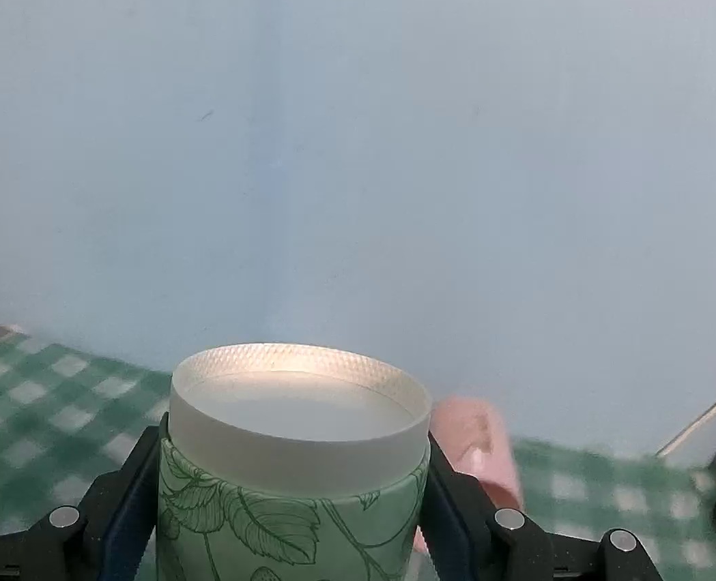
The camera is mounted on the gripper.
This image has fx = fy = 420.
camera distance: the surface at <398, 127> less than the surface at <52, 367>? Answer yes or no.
Yes.
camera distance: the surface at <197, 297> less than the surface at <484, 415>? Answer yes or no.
No.
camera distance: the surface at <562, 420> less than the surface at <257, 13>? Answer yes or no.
No.
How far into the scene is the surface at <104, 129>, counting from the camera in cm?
31.1 cm.
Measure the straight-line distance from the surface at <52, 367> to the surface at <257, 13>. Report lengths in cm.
38.3 cm.
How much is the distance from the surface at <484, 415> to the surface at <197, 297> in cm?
25.4 cm.
